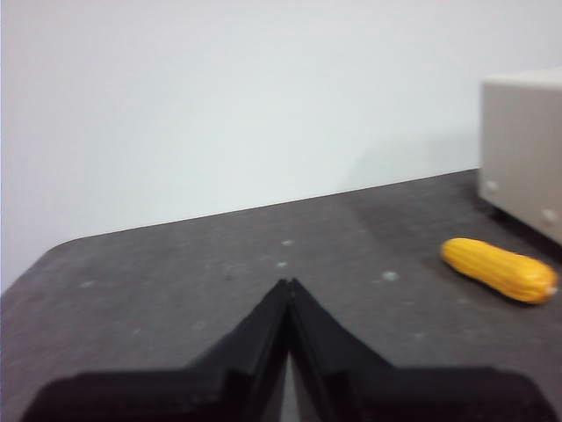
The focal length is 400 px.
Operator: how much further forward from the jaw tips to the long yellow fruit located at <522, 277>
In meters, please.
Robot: 0.238m
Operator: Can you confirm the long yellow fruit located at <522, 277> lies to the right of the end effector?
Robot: yes
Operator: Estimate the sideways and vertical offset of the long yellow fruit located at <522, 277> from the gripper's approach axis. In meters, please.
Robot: right by 0.227m, down by 0.125m
